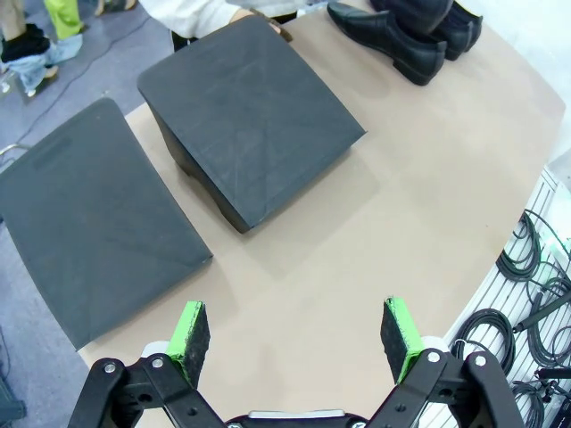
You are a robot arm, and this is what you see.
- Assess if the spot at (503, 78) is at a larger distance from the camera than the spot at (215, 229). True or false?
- true
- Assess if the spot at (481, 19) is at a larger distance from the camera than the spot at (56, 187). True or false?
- true
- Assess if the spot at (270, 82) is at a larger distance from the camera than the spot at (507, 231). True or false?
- false
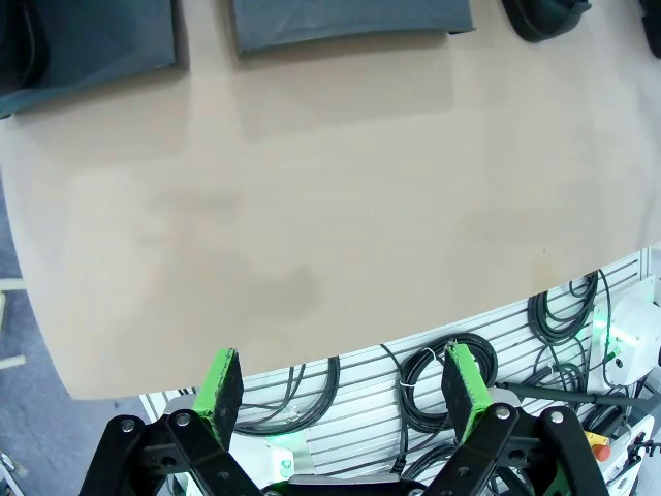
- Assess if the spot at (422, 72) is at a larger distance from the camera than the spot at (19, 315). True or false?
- false
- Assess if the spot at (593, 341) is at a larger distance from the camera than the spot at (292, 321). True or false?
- true
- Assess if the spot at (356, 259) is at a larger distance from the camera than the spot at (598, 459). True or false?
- false
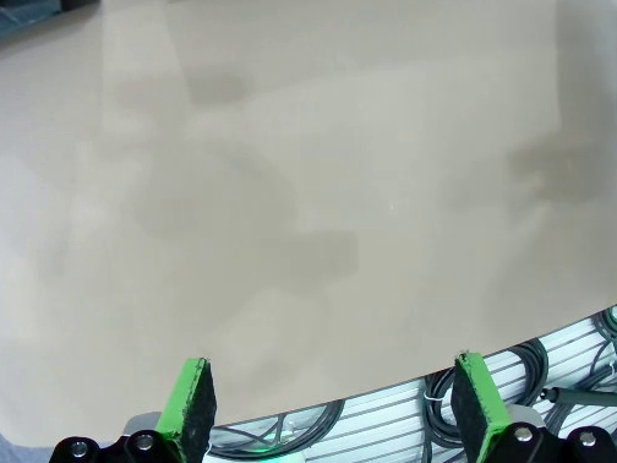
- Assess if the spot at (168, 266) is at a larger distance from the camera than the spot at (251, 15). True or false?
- true
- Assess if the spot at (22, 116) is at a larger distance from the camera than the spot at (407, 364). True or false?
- false
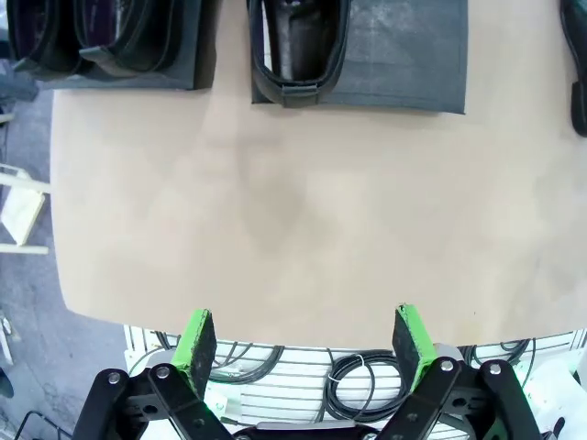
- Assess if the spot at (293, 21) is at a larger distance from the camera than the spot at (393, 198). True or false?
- false
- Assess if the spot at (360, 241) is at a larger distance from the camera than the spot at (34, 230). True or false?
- false
